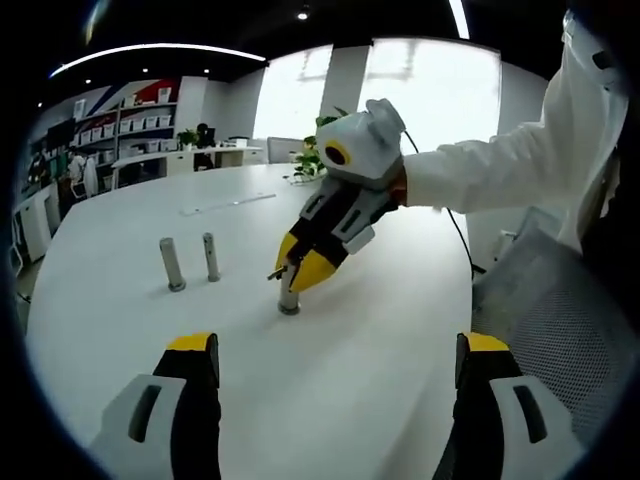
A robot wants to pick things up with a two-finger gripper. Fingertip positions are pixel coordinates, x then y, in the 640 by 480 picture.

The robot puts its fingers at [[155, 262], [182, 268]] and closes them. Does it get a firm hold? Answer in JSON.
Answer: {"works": true}

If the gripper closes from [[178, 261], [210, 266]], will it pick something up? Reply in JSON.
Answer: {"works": false, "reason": "finger_hits_object"}

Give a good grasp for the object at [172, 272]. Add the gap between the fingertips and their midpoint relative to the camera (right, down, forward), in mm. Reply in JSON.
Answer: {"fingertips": [[157, 264], [185, 259]], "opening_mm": 40, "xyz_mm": [-198, 22, 201]}

